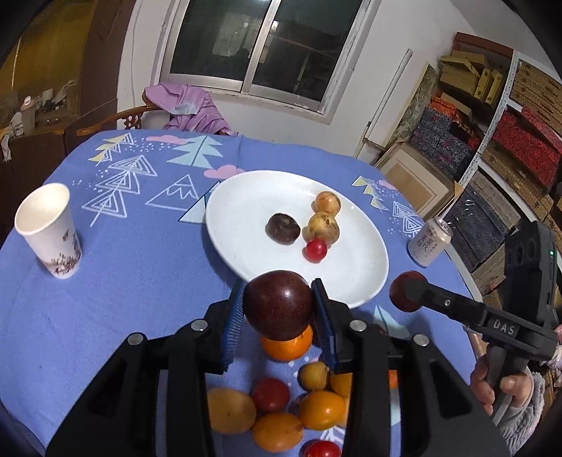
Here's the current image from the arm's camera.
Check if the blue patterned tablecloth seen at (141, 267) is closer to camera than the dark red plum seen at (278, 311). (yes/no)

no

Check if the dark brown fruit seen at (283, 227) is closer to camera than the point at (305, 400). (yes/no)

no

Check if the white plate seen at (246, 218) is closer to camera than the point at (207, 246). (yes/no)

no

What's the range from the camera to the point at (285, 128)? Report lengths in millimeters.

1273 mm

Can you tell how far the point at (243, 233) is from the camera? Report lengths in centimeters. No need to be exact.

27 cm

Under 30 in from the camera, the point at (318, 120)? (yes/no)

no

